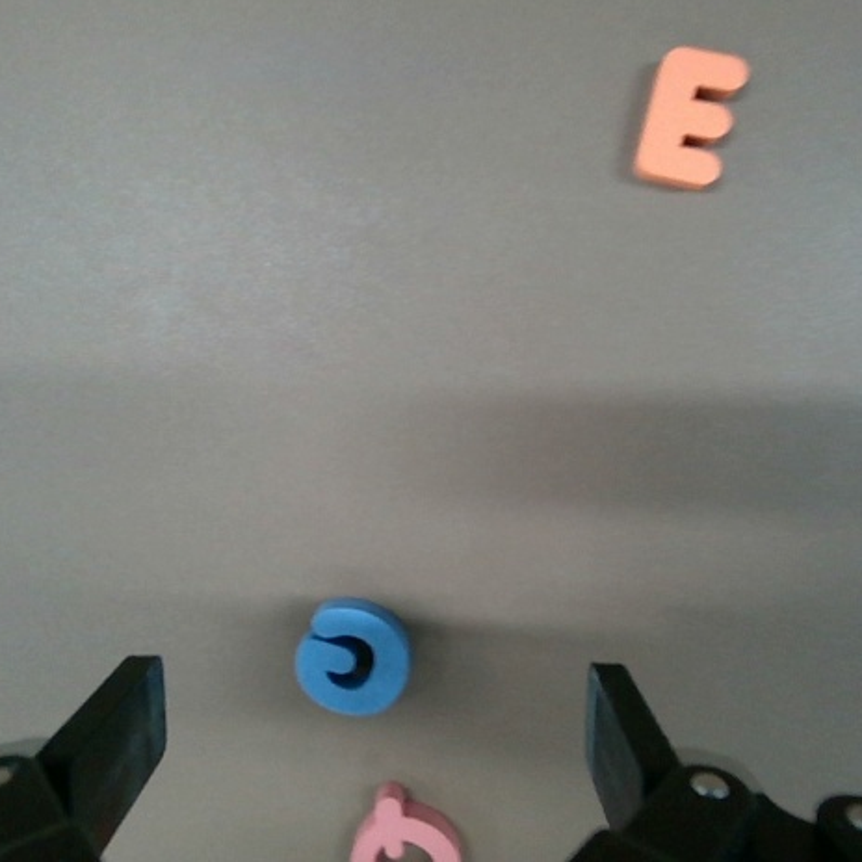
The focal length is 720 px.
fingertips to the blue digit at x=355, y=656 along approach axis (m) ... 0.039
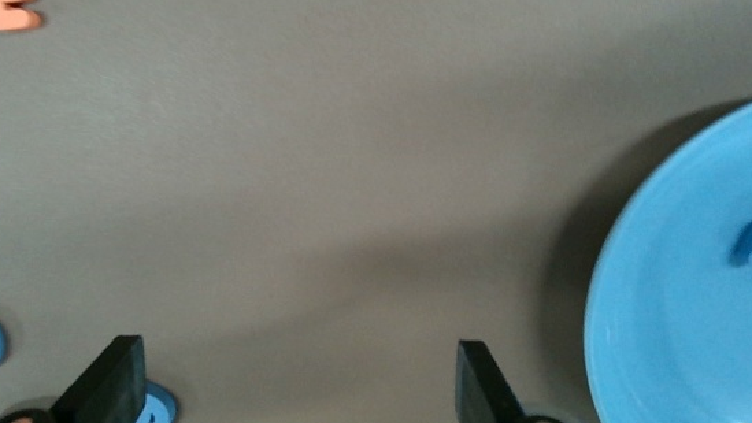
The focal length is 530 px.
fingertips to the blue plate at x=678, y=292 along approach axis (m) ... 0.060
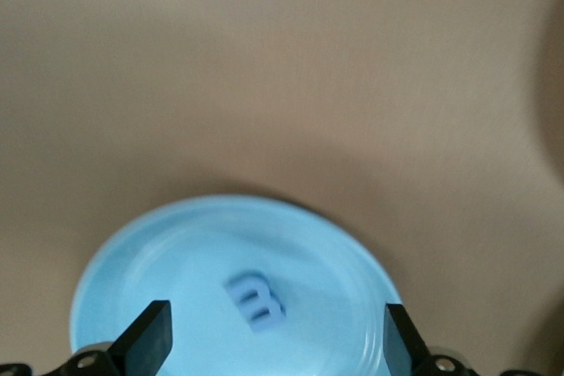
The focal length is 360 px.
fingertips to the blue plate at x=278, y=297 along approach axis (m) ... 0.049
